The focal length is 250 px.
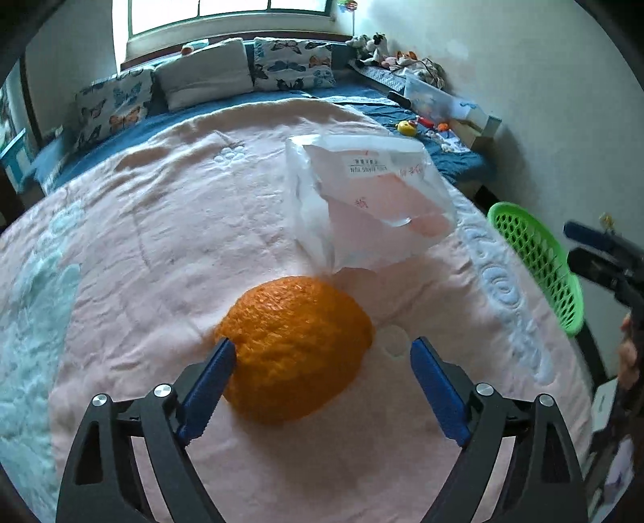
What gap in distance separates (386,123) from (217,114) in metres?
1.08

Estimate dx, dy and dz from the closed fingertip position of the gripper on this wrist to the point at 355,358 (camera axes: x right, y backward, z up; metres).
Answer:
(0.020, -0.006, -0.014)

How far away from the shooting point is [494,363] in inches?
6.10

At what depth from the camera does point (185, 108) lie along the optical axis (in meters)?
1.07

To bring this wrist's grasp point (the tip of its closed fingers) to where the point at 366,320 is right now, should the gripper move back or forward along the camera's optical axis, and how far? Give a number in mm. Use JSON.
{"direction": "forward", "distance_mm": 23}

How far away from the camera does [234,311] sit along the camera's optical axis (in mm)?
130

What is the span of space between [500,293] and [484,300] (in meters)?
0.03

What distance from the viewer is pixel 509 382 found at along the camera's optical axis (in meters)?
0.15

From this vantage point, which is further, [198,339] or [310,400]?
[198,339]

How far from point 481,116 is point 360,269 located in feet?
5.10

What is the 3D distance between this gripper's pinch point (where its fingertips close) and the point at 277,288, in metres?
0.04

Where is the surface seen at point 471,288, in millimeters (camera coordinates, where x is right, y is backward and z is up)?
(134, -192, -14)

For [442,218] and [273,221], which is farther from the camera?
[273,221]

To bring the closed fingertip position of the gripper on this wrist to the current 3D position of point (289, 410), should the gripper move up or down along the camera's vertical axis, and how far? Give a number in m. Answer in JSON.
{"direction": "down", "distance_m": 0.035}

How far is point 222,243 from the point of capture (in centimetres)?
18.5

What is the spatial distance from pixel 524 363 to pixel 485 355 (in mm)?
55

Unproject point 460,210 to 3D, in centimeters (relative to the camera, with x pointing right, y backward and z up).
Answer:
(16.6, -25.6, 7.6)

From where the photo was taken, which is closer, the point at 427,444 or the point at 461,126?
the point at 427,444

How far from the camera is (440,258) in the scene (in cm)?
20.5

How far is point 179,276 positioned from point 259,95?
5.110 feet

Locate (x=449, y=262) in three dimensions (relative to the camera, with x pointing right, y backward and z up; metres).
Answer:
(0.117, -0.205, 0.010)

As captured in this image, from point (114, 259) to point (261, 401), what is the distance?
18.0 centimetres

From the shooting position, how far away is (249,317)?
0.12 m

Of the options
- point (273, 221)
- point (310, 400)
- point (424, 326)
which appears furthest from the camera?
point (273, 221)

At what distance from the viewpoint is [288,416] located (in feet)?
0.38

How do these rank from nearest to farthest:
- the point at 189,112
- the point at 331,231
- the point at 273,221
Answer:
the point at 331,231
the point at 273,221
the point at 189,112

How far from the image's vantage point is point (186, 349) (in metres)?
0.14
